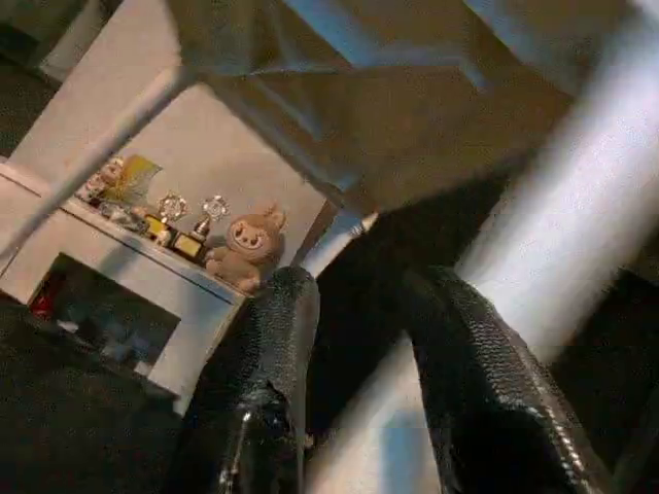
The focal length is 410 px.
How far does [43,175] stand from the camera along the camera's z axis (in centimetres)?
99.9

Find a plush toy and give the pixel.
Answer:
[245,248]

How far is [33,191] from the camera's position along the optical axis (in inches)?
26.40

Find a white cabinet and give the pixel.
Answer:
(154, 277)
